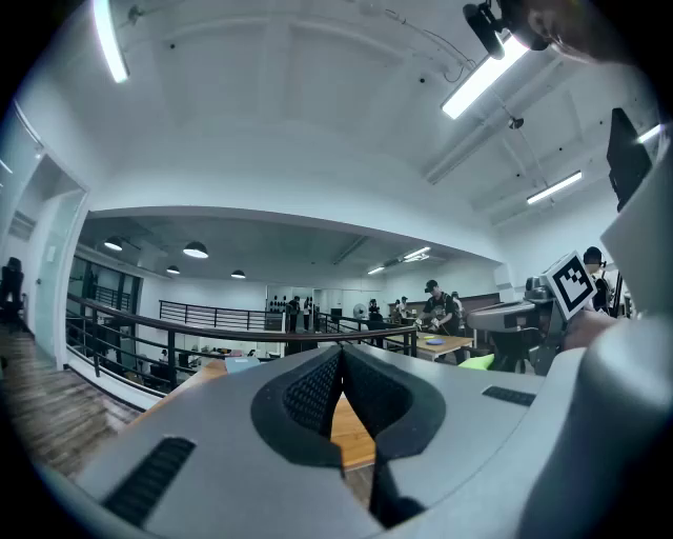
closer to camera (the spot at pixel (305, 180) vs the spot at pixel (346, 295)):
spot at pixel (305, 180)
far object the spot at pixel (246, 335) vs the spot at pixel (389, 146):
spot at pixel (389, 146)
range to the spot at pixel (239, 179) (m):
1.38
